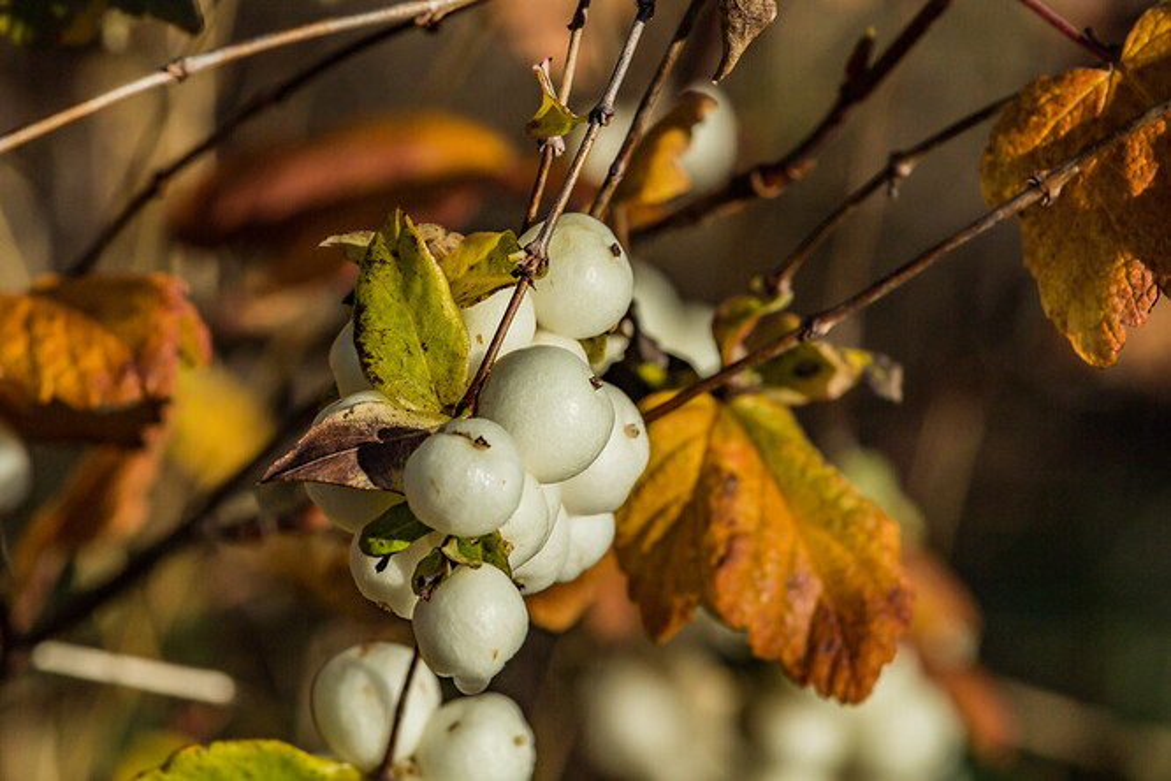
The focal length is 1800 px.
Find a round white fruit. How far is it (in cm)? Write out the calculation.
Pixel: (549, 410)
Opposite edges: (505, 356), (589, 463)
Size in pixels = √((589 - 505)² + (463 - 356)²) = 136 px
True size ≈ 1.1 cm
Depth = focal length · true size / size in pixels = 1800 · 1.1 / 136 = 14.6 cm
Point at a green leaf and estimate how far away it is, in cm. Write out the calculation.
Pixel: (408, 321)
Opposite edges: (387, 220), (428, 410)
Size in pixels = √((428 - 387)² + (410 - 220)²) = 194 px
True size ≈ 1.6 cm
Depth = focal length · true size / size in pixels = 1800 · 1.6 / 194 = 14.8 cm
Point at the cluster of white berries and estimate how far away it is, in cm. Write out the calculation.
Pixel: (509, 465)
Opposite edges: (424, 658), (607, 229)
Size in pixels = √((607 - 424)² + (658 - 229)²) = 466 px
True size ≈ 3.9 cm
Depth = focal length · true size / size in pixels = 1800 · 3.9 / 466 = 15.1 cm
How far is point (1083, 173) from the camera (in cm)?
17.7
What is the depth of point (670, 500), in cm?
19.7
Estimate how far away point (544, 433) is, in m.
0.15
